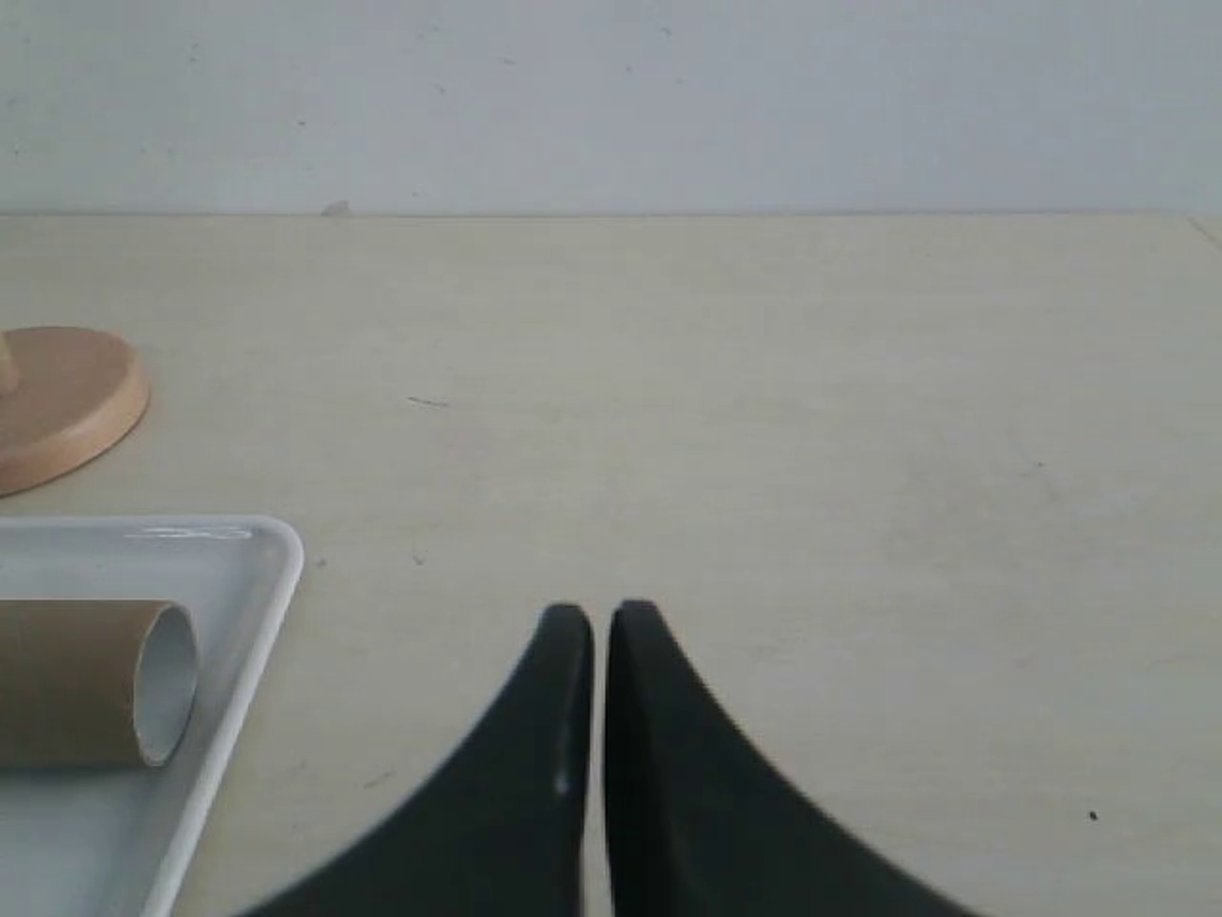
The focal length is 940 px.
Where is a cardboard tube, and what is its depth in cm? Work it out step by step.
Pixel: (100, 677)
Endpoints: (99, 600), (99, 765)
Apparent size = 765 − 600 = 165 px
Actual size ≈ 5.0 cm
Distance from the camera = focal length × actual size / apparent size = 940 × 5.0 / 165 = 28.5 cm
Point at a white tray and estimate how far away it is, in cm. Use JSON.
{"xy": [96, 845], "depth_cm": 28.8}
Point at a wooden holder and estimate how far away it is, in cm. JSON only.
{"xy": [73, 386], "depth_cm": 46.2}
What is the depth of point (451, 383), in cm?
49.9
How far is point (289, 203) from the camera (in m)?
0.68
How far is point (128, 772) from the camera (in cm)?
30.8
